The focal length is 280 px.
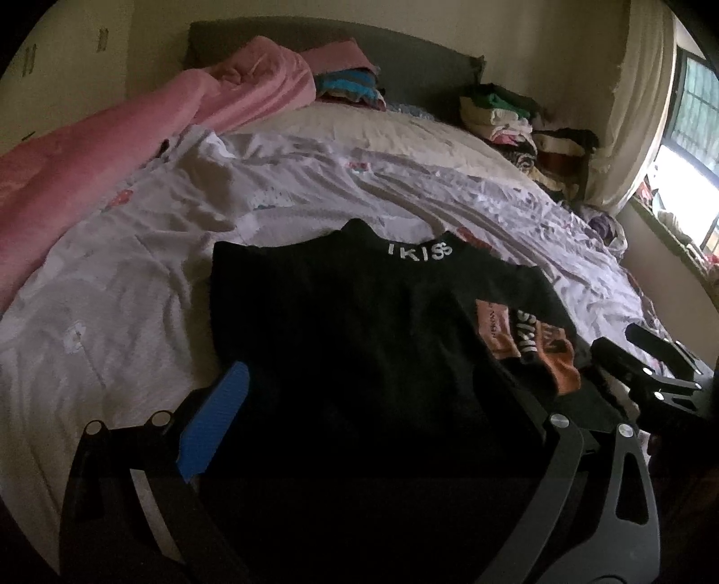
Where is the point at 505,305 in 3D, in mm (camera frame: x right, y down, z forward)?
(160, 22, 272)

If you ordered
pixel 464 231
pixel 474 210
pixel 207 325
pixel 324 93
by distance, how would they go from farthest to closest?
1. pixel 324 93
2. pixel 474 210
3. pixel 464 231
4. pixel 207 325

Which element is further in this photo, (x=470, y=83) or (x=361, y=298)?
(x=470, y=83)

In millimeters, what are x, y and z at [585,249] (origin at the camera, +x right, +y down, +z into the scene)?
(563, -92, 513)

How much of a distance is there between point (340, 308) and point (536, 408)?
166 mm

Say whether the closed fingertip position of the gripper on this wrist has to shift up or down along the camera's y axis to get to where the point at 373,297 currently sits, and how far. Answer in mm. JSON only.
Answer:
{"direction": "up", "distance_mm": 25}

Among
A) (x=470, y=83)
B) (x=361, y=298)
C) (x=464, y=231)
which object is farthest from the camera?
(x=470, y=83)

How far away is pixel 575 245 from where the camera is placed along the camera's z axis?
1.654ft

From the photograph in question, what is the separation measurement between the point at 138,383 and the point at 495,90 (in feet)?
6.436

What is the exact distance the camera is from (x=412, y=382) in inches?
7.31

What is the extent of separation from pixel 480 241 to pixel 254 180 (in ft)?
1.112

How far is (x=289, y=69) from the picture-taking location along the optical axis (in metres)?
0.908

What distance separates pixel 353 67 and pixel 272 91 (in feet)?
2.326

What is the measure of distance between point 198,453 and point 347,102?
1.650 m

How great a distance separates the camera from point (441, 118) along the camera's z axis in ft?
5.413

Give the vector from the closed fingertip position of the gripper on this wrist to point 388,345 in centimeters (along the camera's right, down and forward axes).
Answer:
(2.2, 1.0, 7.3)

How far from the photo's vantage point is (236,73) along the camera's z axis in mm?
831

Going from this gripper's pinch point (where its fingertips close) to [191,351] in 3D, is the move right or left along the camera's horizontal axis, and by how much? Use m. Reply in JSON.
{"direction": "left", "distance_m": 0.126}

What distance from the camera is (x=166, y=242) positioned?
0.765 feet

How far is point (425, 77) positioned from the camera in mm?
1472

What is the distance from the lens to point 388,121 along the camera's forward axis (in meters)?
1.111

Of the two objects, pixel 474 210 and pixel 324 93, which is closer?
pixel 474 210

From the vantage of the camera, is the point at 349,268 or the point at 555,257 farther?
the point at 555,257

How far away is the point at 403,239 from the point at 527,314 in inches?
6.87

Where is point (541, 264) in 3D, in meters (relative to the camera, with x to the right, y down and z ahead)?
(0.303, -0.036, 0.388)

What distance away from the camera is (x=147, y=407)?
13.4cm

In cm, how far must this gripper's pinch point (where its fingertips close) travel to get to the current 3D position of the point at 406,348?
8.5
